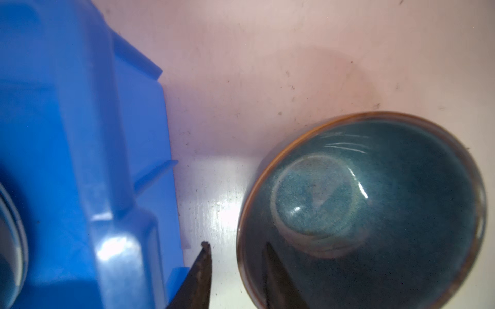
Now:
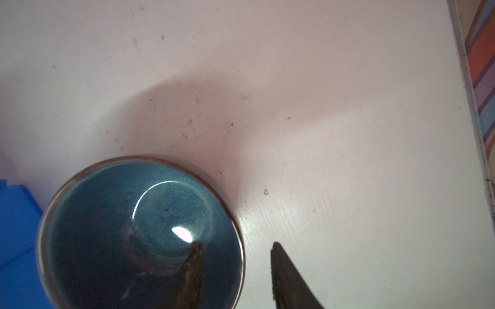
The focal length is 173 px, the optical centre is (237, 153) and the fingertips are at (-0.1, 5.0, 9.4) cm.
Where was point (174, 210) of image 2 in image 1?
[321, 189]
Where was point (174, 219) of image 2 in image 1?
[317, 198]
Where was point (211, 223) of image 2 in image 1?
[348, 217]
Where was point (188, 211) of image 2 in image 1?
[333, 196]
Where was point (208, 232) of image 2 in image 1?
[341, 225]
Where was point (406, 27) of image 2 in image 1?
out of view
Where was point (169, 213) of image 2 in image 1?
[314, 190]
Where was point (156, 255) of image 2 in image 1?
[285, 226]
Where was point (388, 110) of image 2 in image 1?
out of view
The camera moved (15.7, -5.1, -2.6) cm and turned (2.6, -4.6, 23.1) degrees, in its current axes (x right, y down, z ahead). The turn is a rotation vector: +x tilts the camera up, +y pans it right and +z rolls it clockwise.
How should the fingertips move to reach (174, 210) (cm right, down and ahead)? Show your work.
Match in image 1: (321, 189)
Lens distortion: small
With the camera's turn undone = (321, 189) rotated by (-2.6, 4.6, -23.1) degrees = (349, 158)
Parallax in x = 349 - 174 = 175 px
Pixels from centre = 349 - 237 = 112 px
Depth = (focal length · move right - pixels from centre · move ahead) / parallax = (173 · 15.7 - 112 · (-2.6)) / 175 = (2716.1 - (-291.2)) / 175 = 3007.3 / 175 = 17.2 cm
Right of the camera ≈ -6.2 cm
Down from the camera ≈ 5.3 cm
Offset = (right, down, depth) - fingertips = (-6.2, 5.3, 17.2) - (-0.1, 5.0, 9.4) = (-6.1, 0.3, 7.8) cm
Between the fingers? no
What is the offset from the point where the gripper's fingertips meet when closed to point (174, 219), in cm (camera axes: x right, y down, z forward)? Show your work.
Match in image 1: (317, 198)
Lens distortion: small
With the camera's turn undone = (317, 198) rotated by (-2.6, 4.6, -23.1) degrees = (349, 169)
Parallax in x = 349 - 174 = 175 px
Pixels from centre = 349 - 237 = 112 px
Depth = (focal length · move right - pixels from centre · move ahead) / parallax = (173 · 15.7 - 112 · (-2.6)) / 175 = (2716.1 - (-291.2)) / 175 = 3007.3 / 175 = 17.2 cm
Right of the camera ≈ -6.2 cm
Down from the camera ≈ 6.1 cm
Offset = (right, down, depth) - fingertips = (-6.2, 6.1, 17.2) - (-0.1, 5.0, 9.4) = (-6.1, 1.1, 7.8) cm
Between the fingers? no
